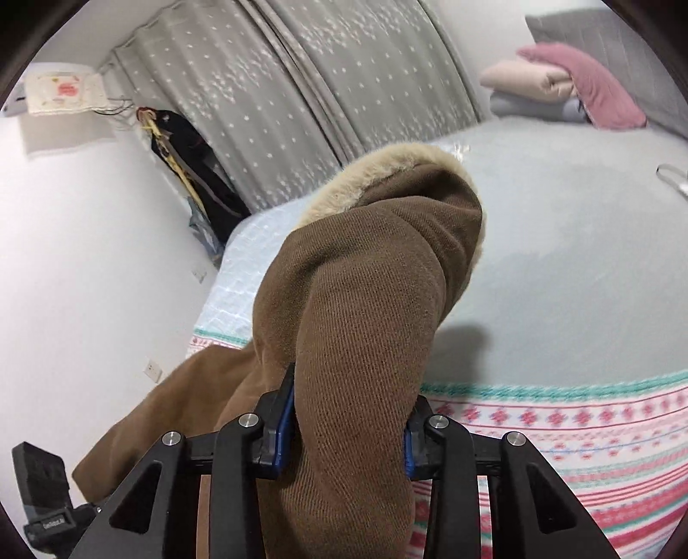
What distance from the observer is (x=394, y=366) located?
0.260 feet

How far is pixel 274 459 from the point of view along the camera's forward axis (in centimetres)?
6.3

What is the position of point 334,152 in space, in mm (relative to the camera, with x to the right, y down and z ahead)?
(-85, -1095, 1729)

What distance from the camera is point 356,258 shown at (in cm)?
9.0

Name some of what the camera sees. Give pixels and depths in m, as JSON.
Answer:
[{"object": "brown garment", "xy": [357, 310], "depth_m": 0.083}]

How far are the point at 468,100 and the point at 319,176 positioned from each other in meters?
1.470

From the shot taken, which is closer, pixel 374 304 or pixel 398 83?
pixel 374 304

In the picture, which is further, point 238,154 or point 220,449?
point 238,154

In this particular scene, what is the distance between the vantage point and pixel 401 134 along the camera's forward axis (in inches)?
67.89

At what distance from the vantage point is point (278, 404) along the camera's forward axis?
0.082 metres

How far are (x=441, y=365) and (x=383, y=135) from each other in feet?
6.424

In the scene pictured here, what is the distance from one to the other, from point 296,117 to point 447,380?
1923 millimetres

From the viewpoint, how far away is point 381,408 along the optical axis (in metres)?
0.074

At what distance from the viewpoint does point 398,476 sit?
67 mm

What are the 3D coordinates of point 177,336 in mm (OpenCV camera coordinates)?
(-886, 184, 1194)

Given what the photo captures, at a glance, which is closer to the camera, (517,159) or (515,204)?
(515,204)

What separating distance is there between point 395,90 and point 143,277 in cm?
210.4

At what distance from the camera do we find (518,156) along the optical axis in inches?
22.44
